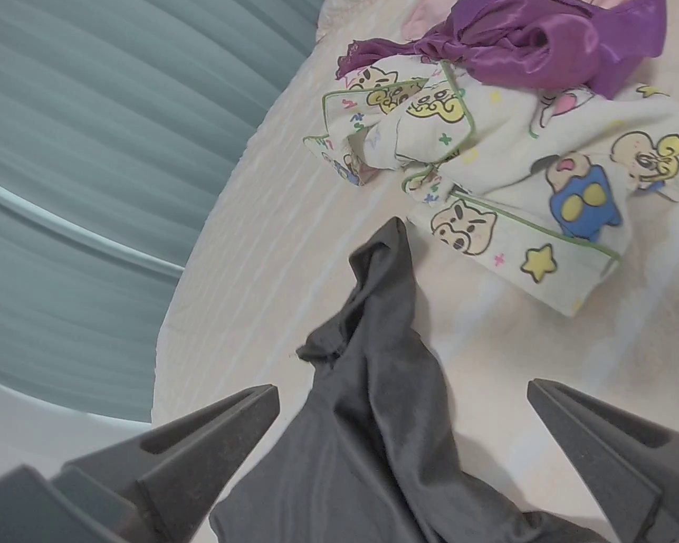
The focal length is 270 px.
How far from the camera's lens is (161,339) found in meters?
1.171

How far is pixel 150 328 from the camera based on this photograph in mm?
1571

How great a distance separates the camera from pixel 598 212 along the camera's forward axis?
0.094 metres

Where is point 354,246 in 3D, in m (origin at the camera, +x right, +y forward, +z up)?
(0.014, 0.267, 0.024)

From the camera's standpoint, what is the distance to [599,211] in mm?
93

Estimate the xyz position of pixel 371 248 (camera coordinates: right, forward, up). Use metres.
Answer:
(0.021, 0.180, 0.015)

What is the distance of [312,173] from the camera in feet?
1.321

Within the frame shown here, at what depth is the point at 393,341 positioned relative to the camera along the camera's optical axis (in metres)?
0.165

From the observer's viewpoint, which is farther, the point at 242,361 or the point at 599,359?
the point at 242,361

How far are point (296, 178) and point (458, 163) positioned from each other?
13.36 inches

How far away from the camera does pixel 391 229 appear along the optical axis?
0.184 metres

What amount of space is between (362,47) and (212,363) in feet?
1.788

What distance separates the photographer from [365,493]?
16.9 cm

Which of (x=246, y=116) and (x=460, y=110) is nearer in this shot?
(x=460, y=110)

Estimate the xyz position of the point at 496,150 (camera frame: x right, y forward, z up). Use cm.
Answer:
(8.8, 12.9, 6.9)

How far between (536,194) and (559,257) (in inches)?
1.49

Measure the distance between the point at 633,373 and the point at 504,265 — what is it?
0.093 m

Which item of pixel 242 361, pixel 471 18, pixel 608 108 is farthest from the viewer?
pixel 242 361

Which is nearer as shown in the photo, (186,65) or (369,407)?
(369,407)

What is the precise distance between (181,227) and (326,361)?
4.642ft

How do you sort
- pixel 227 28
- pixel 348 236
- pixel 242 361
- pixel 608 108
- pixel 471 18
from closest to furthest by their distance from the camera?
pixel 608 108
pixel 471 18
pixel 348 236
pixel 242 361
pixel 227 28

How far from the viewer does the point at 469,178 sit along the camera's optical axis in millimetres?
149

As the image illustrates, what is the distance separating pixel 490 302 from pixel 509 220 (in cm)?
5.3
